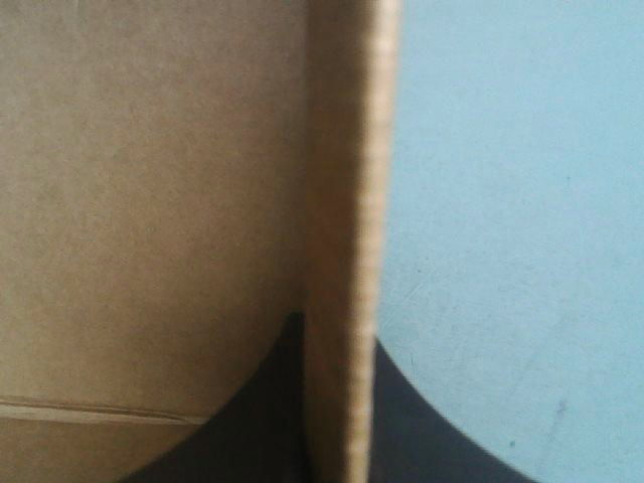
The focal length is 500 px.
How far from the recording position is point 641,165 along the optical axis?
0.34 m

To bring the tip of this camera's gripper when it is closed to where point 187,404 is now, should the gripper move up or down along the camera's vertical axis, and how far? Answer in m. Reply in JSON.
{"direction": "down", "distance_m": 0.032}

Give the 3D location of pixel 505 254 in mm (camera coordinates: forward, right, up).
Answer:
(324, 120, -23)

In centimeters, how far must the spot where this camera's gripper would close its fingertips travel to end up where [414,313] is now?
20.2

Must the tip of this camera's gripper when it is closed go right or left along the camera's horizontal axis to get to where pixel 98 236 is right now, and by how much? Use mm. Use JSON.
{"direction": "left", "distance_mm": 75}

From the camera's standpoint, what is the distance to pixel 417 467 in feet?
0.20

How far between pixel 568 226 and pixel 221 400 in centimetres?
25.7

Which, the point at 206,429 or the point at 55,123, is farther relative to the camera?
the point at 55,123

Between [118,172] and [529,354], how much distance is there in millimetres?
269

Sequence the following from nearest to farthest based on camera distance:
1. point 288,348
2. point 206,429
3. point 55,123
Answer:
point 206,429
point 288,348
point 55,123

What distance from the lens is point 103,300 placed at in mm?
169

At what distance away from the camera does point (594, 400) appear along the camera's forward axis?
31.3 centimetres

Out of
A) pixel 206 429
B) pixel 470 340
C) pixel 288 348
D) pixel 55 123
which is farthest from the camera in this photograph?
pixel 470 340

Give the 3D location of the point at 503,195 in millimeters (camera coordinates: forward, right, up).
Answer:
(329, 120, 15)

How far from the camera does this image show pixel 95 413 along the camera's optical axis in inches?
6.84

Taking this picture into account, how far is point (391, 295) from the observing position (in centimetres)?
31.5

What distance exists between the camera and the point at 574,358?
12.45 inches

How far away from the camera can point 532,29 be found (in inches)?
13.66

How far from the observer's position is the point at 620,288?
0.32 m

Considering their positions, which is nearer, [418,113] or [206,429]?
[206,429]

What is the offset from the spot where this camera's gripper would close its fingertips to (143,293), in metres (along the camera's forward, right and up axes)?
(0.047, -0.061, 0.007)

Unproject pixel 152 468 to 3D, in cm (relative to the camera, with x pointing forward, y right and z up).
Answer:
(6.0, -2.0, -3.0)

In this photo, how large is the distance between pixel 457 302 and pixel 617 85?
0.618 ft

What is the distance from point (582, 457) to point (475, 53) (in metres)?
0.27

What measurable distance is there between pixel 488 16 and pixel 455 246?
0.16 meters

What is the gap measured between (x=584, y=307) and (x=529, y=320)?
3.7 cm
